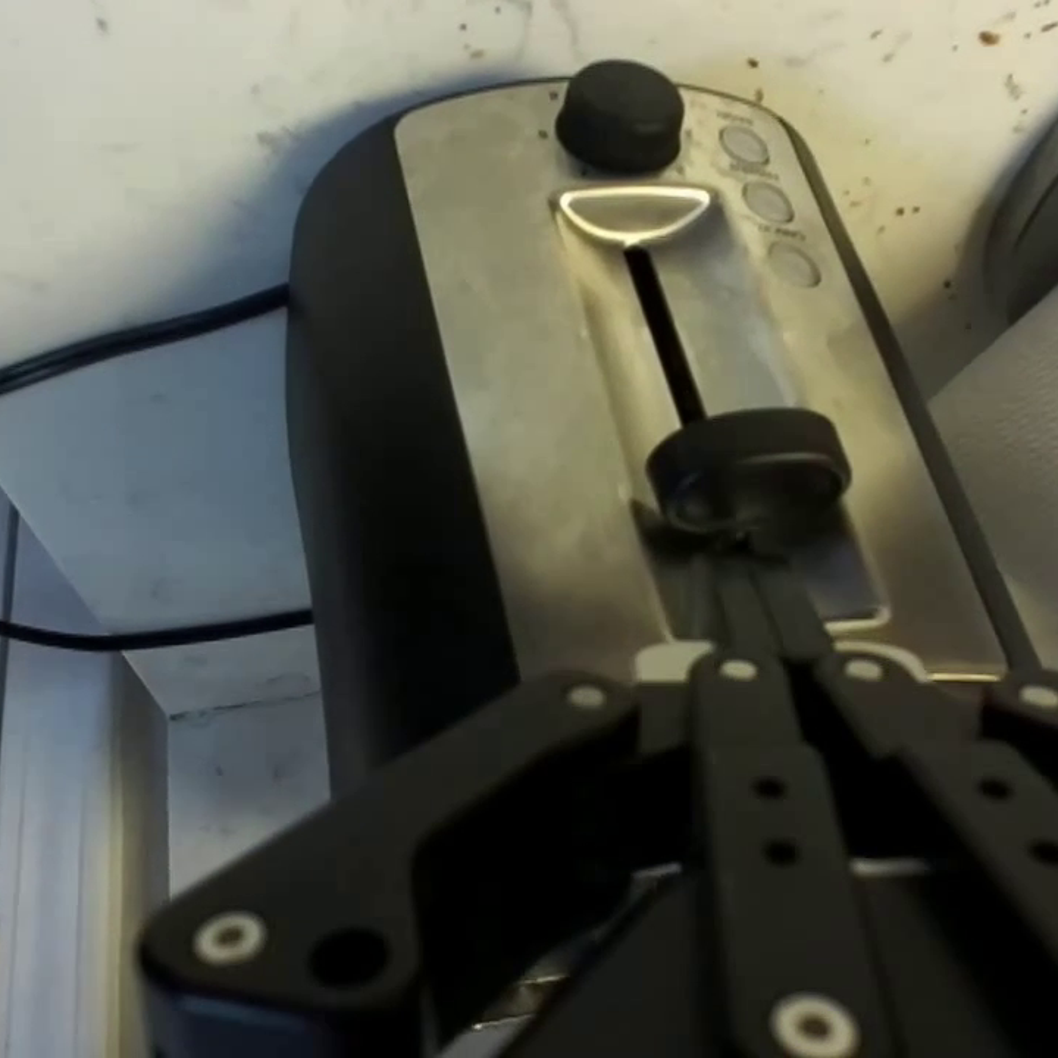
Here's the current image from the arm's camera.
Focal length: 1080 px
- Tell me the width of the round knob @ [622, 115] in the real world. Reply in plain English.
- It measures about 2.8 cm.
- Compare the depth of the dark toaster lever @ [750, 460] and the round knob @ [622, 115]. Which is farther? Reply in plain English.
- That's the round knob.
